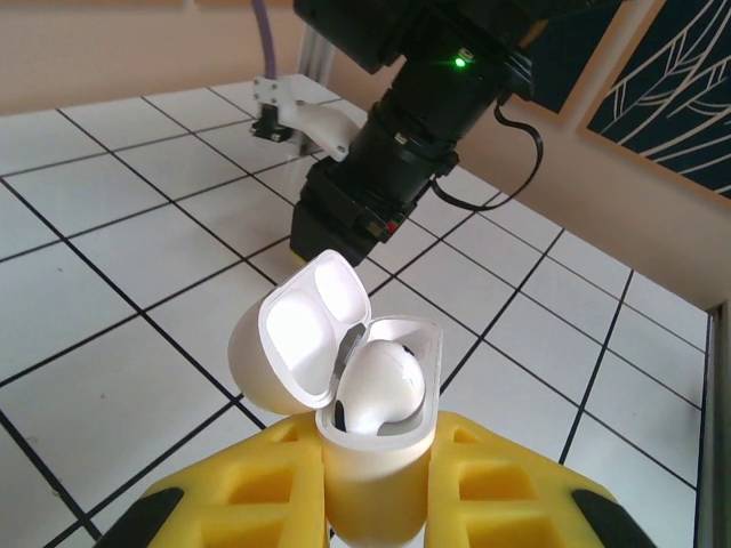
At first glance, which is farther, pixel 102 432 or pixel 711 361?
pixel 711 361

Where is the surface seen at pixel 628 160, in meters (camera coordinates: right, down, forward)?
(0.353, -0.155, 0.596)

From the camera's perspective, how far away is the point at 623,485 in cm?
33.4

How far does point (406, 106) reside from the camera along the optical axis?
0.865 ft

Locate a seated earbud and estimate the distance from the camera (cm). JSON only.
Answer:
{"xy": [379, 389], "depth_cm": 7.7}

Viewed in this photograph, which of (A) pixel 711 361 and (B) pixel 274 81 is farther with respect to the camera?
(A) pixel 711 361

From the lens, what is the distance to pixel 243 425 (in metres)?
0.288

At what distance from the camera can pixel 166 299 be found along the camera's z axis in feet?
1.126

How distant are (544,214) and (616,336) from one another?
0.268m

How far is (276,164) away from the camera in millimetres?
529

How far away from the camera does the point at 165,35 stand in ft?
1.823

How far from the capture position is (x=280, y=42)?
72.2 centimetres

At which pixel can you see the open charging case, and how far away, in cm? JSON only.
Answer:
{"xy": [371, 490], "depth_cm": 7.3}

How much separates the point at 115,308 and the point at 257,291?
4.13 inches

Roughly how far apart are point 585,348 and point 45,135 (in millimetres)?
576

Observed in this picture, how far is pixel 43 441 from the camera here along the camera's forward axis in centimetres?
24.9

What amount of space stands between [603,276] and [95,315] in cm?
53.6

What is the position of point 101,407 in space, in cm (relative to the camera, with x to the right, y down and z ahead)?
(-15.9, 7.9, 27.1)

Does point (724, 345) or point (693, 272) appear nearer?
point (724, 345)
